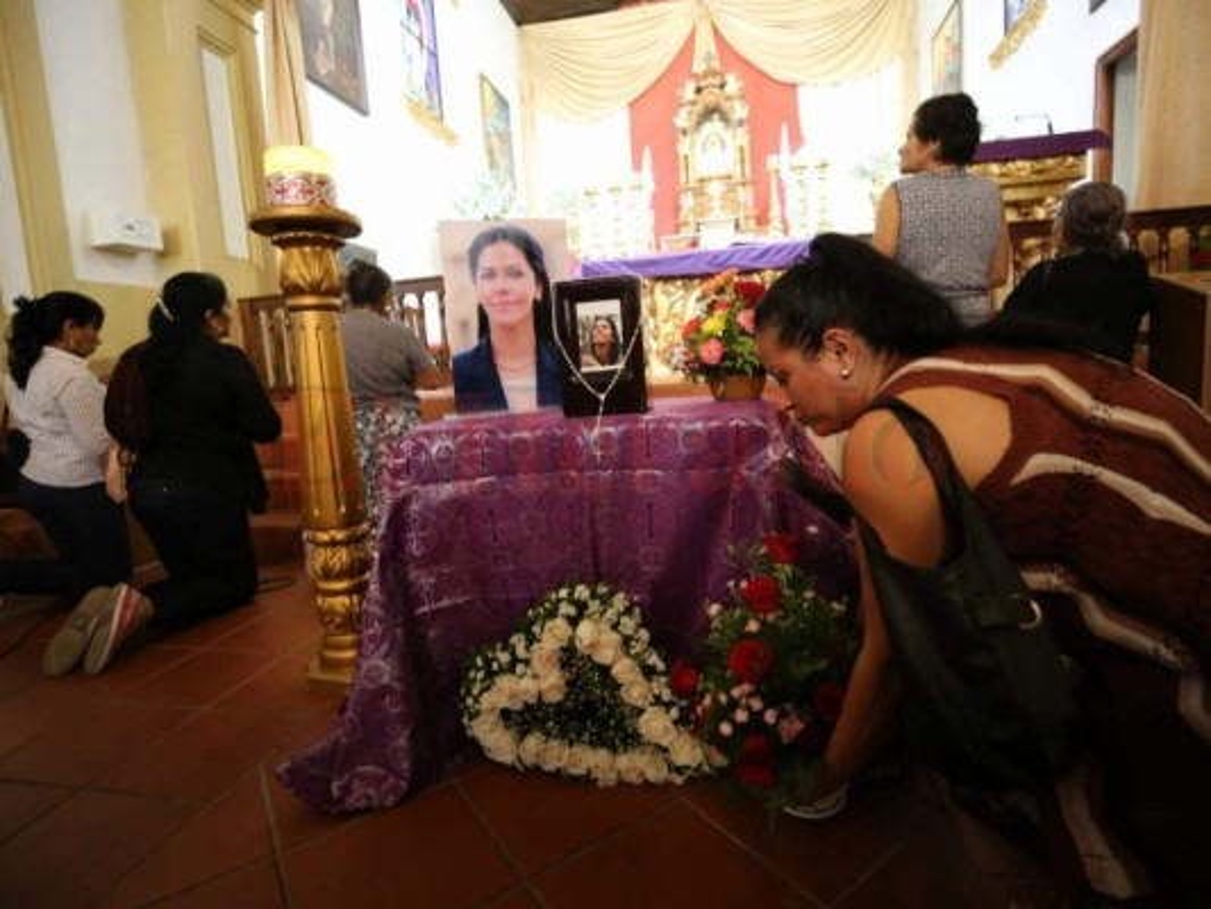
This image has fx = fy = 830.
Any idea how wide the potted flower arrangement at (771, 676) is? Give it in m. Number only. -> 0.304
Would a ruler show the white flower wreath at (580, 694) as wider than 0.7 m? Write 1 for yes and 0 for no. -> 0
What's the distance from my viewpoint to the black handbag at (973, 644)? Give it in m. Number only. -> 0.986
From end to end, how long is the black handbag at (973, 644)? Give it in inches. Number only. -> 19.2
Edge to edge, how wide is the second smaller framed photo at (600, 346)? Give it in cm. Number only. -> 16.8
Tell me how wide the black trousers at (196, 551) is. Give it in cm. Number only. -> 41.1
